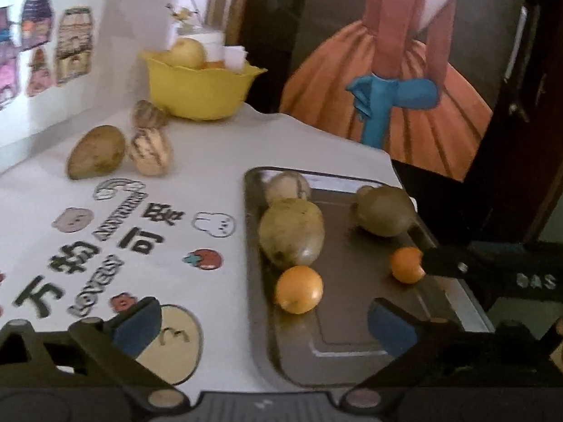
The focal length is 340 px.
What's the grasp width for the yellow fruit seen at (298, 292), in centimeters? Leave out the unit. Answer: 3.2
Which has the lower depth value, the orange dress or the yellow fruit seen at (298, 292)? Answer: yellow fruit
Which is further off, the yellow bowl or the metal tray? Answer: yellow bowl
Compute the norm of the vector from the yellow fruit seen at (298, 292) to the yellow bowl seen at (207, 94). Answer in centimeters. Leave out the unit. Answer: 38.1
